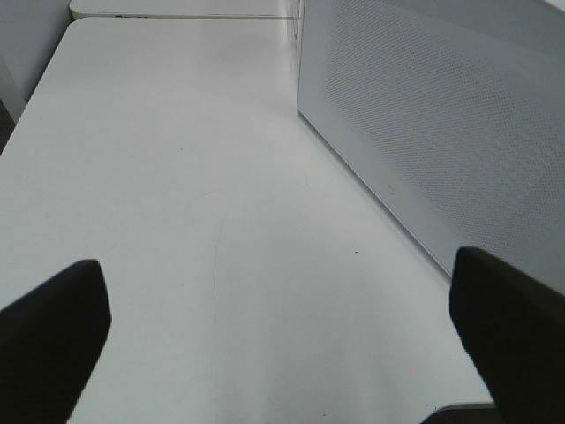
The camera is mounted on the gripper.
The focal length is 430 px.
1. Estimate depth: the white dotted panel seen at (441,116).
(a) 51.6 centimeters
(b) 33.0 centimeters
b
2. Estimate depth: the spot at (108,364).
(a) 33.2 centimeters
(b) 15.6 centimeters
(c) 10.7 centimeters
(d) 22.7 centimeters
a
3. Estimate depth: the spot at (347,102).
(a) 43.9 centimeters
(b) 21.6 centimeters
a
